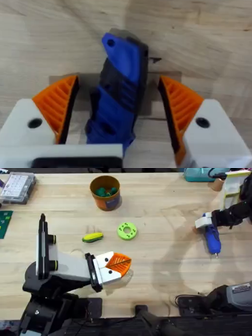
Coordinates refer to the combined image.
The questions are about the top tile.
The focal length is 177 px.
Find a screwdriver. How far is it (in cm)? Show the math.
Location: (119, 90)
Opposite edges: (96, 87), (143, 95)
Size in the image = sqrt((143 - 96)^2 + (95 - 87)^2) = 48 px
Actual size: about 4.7 cm
Distance from the camera = focal length * actual size / size in the image = 177 * 4.7 / 48 = 17.3 cm
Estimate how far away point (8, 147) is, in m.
0.12
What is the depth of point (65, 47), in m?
0.19
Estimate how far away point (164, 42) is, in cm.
18.9
